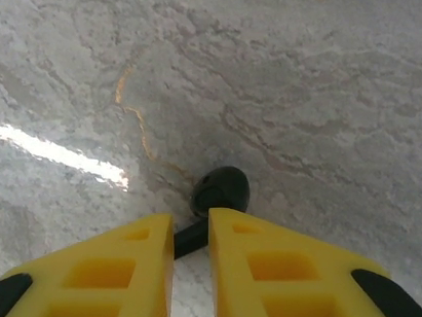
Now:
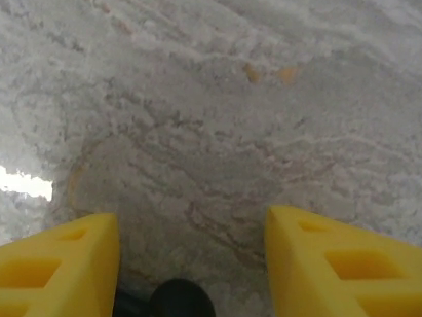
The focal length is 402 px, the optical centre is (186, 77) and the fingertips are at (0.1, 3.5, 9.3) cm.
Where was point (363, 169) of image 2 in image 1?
[388, 81]
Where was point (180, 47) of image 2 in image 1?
out of view
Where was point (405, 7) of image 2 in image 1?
out of view
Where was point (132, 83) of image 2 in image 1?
out of view
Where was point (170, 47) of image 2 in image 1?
out of view
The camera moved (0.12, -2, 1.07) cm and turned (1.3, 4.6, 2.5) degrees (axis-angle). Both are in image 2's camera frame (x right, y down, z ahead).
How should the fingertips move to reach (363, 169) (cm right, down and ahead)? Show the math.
In image 1: (388, 81)
Lens distortion: small
Without the rotation = (388, 81) rotated by (-1.3, -4.6, -2.5) degrees = (349, 82)
Disparity in y = 82 - 169 = -87 px
Pixels from centre = 82 - 77 = 5 px
Depth = (focal length · move down - pixels from centre · move ahead) / disparity = (402 · (-2) - 5 · 1.07) / (-87) = (-804 - 5.35) / (-87) = -809.35 / (-87) = 9.3 cm
Right of the camera = (x - centre x) · depth / focal length = (363 - 186) · 9.3 / 402 = 4.1 cm
Down from the camera = (y - centre y) · depth / focal length = (169 - 77) · 9.3 / 402 = 2.1 cm
From the fingertips = (right, down, depth) - fingertips = (4.1, 2.1, 9.3) - (0.1, 3.5, 9.3) = (4.0, -1.4, 0.0) cm
If I closed now, would that point be between the fingertips? maybe
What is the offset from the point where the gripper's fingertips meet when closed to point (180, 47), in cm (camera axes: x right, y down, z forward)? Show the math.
In image 1: out of view, so can't triangulate
Estimated depth ≈ 9.1 cm
Right of the camera = (x - centre x) · depth / focal length = (180 - 186) · 9.1 / 402 = -0.1 cm
Down from the camera = (y - centre y) · depth / focal length = (47 - 77) · 9.1 / 402 = -0.7 cm
From the fingertips = (right, down, depth) - fingertips = (-0.1, -0.7, 9.1) - (0.1, 3.5, 9.3) = (-0.2, -4.2, -0.2) cm
If I closed now, would that point be between the fingertips? no
